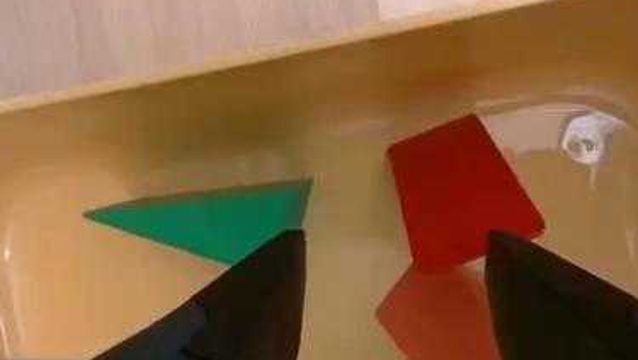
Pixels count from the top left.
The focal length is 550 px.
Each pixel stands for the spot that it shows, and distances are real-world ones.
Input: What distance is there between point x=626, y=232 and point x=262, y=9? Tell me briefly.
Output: Around 135 millimetres.
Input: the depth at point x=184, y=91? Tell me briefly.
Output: 121 millimetres or so.
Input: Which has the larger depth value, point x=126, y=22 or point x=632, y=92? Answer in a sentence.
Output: It's point x=126, y=22.
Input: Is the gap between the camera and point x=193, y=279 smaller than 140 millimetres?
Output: no
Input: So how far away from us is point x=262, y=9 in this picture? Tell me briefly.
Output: Estimated at 182 millimetres.
